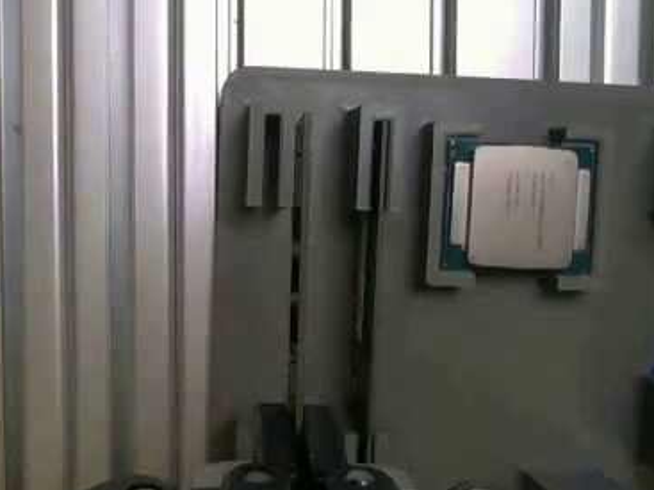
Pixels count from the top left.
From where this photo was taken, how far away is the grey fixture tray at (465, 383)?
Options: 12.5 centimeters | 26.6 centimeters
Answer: 26.6 centimeters
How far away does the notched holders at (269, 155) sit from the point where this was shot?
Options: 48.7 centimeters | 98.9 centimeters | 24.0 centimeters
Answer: 24.0 centimeters
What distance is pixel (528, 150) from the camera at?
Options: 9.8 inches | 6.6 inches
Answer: 9.8 inches
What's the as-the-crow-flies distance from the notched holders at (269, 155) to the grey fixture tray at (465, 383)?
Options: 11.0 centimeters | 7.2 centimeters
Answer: 11.0 centimeters
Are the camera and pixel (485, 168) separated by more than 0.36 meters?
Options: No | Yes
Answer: No
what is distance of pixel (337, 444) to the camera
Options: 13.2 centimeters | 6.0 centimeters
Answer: 13.2 centimeters
